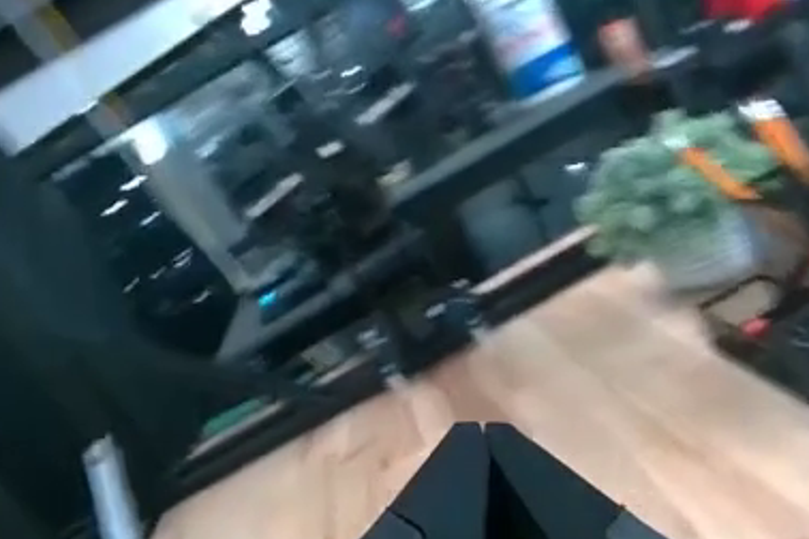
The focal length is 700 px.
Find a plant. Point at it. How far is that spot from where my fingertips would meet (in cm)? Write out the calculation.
Where the fingertips would meet: at (492, 448), depth ≈ 10.9 cm
Plant: at (653, 208), depth ≈ 53.9 cm
Forward = object depth - fingertip depth = 53.9 - 10.9 = 43.0 cm
Right of the fingertips ≈ 16.7 cm
Down from the fingertips ≈ -11.3 cm
Distance = √(forward² + right² + down²) = √(43.0² + 16.7² + (-11.3)²) = 47.5 cm
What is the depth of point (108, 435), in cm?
73.9
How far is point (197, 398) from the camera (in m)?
0.844
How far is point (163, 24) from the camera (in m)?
2.745
